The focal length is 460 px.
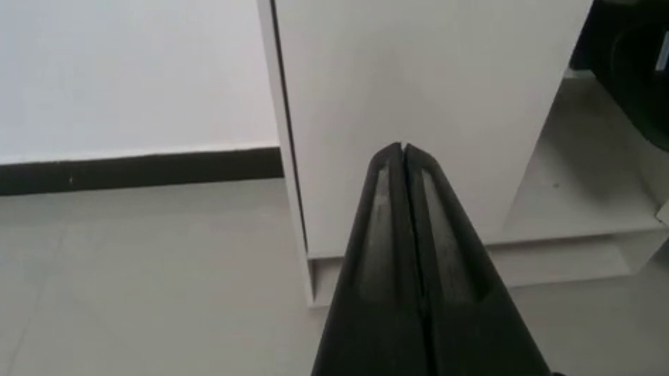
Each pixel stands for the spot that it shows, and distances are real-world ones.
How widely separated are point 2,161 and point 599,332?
38.74 inches

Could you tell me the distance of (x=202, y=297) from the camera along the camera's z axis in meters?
0.71

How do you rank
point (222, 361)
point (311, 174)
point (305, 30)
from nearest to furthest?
1. point (305, 30)
2. point (311, 174)
3. point (222, 361)

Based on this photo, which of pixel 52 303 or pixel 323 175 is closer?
pixel 323 175

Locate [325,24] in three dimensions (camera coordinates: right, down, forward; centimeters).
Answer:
(-0.7, -12.4, 34.8)

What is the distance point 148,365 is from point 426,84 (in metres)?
0.54

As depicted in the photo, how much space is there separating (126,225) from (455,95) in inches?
24.06

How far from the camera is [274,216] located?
790mm

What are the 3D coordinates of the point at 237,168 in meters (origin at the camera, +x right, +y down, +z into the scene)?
(-0.168, -0.034, 0.818)

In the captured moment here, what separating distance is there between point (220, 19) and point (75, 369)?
52.2 centimetres

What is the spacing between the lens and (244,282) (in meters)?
0.72

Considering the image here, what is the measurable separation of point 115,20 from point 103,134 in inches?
8.10

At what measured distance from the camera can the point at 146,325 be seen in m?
0.69

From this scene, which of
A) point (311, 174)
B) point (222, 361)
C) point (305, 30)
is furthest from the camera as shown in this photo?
point (222, 361)

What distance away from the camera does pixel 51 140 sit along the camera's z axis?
0.76m

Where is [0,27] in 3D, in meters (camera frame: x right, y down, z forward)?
(-0.443, -0.214, 0.633)

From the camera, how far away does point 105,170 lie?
2.630 feet

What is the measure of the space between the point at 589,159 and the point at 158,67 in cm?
65.9

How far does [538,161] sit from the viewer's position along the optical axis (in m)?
0.68

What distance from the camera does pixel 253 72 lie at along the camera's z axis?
69.7cm

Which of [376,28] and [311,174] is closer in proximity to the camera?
[376,28]

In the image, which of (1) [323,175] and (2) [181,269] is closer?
(1) [323,175]

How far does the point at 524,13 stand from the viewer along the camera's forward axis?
13.89 inches
